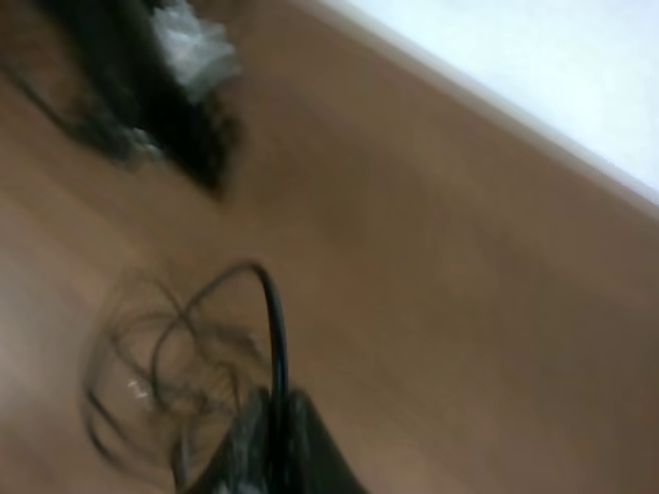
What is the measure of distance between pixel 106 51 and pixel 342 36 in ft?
1.506

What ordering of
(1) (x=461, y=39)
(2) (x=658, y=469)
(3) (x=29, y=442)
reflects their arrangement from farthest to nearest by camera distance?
(1) (x=461, y=39)
(2) (x=658, y=469)
(3) (x=29, y=442)

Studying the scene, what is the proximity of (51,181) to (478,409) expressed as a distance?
21.05 inches

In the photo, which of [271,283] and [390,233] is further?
[390,233]

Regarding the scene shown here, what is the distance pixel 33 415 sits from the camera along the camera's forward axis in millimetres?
398

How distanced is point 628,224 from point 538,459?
31.3 centimetres

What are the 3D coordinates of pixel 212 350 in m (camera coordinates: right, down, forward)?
(-0.121, 0.106, 0.448)

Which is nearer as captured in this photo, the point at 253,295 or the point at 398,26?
the point at 253,295

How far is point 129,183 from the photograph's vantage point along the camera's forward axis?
0.506 meters

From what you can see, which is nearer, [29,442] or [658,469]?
[29,442]

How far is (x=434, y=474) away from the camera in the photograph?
43.6cm

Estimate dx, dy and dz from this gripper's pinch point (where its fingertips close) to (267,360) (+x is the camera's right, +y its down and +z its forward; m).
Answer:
(-0.054, 0.081, 0.358)

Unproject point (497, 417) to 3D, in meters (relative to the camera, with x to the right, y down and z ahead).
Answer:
(0.168, 0.172, 0.467)

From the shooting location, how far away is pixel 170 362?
0.436 m

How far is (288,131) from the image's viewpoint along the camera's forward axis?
0.567 m

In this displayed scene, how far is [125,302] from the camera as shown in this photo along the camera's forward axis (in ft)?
1.484

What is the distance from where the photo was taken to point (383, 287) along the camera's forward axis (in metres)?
0.503

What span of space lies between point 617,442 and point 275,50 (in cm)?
61.3

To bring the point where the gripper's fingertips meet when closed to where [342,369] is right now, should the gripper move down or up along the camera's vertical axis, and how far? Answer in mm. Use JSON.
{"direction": "down", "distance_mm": 91}

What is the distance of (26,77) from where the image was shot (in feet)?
1.779

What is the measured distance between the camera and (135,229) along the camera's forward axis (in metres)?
0.484

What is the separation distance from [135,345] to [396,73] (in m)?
0.489

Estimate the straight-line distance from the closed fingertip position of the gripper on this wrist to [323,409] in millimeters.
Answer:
370

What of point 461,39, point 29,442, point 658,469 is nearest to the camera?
point 29,442

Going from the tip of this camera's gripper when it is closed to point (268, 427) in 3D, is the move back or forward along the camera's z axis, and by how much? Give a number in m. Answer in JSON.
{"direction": "back", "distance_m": 0.018}

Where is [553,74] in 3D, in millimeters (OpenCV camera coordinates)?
(251, -194, 527)

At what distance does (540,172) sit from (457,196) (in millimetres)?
122
